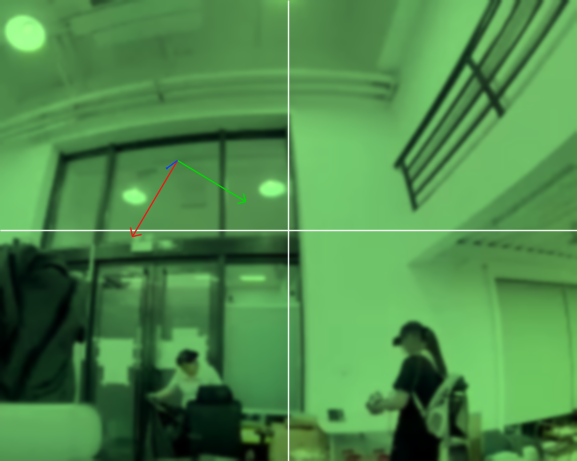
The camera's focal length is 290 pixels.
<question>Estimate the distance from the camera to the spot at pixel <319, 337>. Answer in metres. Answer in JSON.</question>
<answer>{"result_m": 2.51}</answer>
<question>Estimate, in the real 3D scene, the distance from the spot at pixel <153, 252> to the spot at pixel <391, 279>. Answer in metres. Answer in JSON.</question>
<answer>{"result_m": 2.40}</answer>
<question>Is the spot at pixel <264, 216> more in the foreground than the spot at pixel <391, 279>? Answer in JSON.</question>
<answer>{"result": false}</answer>
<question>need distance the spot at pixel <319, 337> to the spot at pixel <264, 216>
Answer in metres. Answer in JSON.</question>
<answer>{"result_m": 1.43}</answer>
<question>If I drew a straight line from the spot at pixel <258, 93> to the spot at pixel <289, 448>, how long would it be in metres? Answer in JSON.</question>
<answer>{"result_m": 3.68}</answer>
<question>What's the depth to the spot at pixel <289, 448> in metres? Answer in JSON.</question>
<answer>{"result_m": 1.78}</answer>
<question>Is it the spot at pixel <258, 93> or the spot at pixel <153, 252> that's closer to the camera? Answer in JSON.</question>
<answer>{"result": "spot at pixel <153, 252>"}</answer>
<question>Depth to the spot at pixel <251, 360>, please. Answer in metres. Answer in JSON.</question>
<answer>{"result_m": 2.57}</answer>
